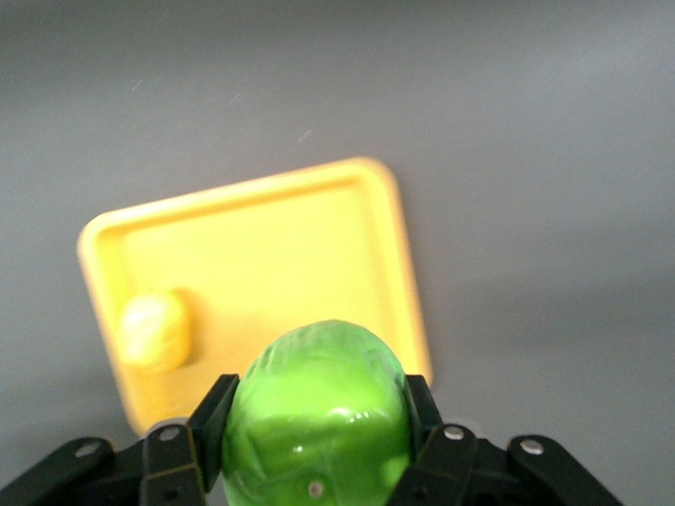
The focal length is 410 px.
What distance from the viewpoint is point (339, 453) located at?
11.5 centimetres

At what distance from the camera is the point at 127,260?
0.449m

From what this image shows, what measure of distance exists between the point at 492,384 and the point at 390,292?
0.155 meters

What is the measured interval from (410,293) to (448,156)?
0.477 ft

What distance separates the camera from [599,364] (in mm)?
432

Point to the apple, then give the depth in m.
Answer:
(317, 416), 0.117 m

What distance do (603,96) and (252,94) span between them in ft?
1.126

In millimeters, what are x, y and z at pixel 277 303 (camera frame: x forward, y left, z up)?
(444, 68, -53)

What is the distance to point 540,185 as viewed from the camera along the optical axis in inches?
16.01

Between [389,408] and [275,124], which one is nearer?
[389,408]

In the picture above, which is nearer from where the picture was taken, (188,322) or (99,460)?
(99,460)

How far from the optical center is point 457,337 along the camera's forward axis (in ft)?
1.439

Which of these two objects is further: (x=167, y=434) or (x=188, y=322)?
(x=188, y=322)

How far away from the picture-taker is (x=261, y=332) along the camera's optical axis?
0.451m

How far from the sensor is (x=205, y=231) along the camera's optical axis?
1.435 feet

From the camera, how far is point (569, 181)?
0.404m

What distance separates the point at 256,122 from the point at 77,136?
7.73 inches

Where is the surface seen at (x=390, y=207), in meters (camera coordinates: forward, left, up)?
(0.399, -0.049, 0.046)
